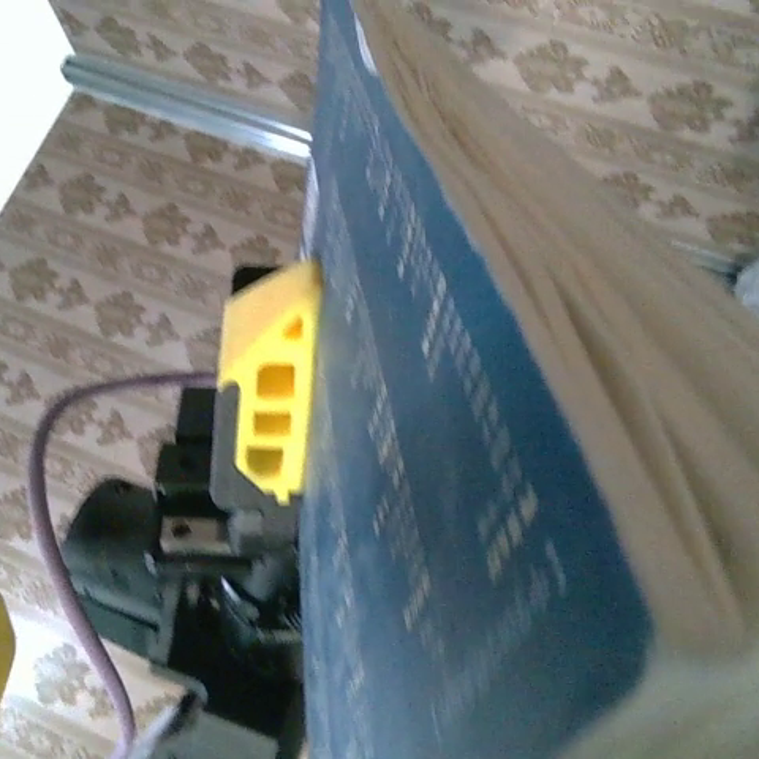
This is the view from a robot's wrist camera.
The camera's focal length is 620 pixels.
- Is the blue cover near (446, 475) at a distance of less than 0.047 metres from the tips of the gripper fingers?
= yep
